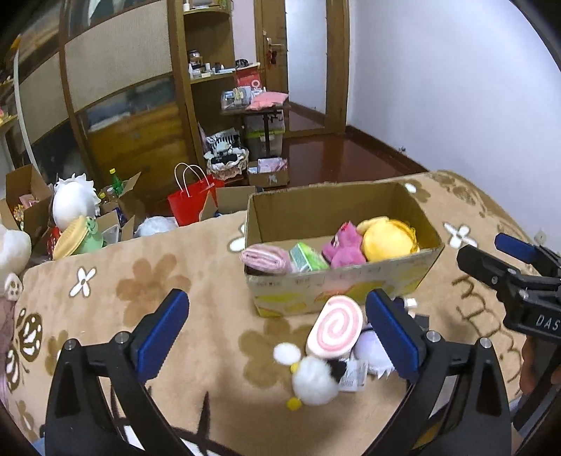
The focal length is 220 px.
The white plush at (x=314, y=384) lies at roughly 182 mm from the camera.
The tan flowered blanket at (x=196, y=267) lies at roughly 350 mm from the camera.
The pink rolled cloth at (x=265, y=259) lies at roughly 195 mm from the camera.
